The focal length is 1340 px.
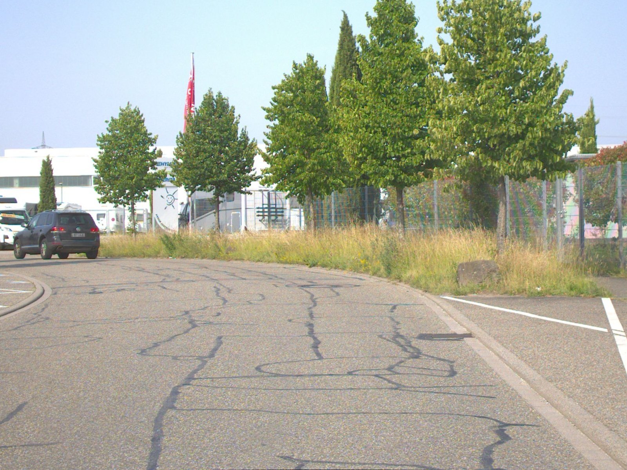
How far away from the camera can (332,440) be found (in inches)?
347

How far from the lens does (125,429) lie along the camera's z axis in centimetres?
923

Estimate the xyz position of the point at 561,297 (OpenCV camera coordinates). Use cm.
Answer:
(374, 94, 2026)

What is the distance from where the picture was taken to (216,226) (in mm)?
47396

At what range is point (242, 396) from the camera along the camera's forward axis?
35.5 ft

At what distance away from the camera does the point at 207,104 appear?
54.0 metres

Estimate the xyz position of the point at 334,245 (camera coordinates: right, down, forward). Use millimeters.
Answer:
(553, 265, 34947)

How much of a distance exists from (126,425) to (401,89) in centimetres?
2109

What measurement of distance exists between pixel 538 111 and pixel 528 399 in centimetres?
1197

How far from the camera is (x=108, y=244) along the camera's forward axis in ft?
152

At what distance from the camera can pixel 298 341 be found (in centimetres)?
1498

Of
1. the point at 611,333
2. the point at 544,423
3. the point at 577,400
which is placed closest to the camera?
the point at 544,423

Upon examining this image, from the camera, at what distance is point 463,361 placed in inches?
523

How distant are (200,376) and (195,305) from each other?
8569 millimetres

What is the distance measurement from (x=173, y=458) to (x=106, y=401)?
251 centimetres

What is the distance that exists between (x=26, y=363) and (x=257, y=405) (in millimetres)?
3817

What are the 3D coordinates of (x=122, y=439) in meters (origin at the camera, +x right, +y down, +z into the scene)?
(-1.26, 1.34, 8.89)

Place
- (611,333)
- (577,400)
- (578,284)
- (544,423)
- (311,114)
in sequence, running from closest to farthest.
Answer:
(544,423) → (577,400) → (611,333) → (578,284) → (311,114)

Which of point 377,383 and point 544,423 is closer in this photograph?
point 544,423

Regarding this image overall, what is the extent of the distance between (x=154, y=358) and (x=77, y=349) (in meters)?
1.55

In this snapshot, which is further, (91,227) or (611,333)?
(91,227)

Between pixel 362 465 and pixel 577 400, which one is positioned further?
pixel 577 400

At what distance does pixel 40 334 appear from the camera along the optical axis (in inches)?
658
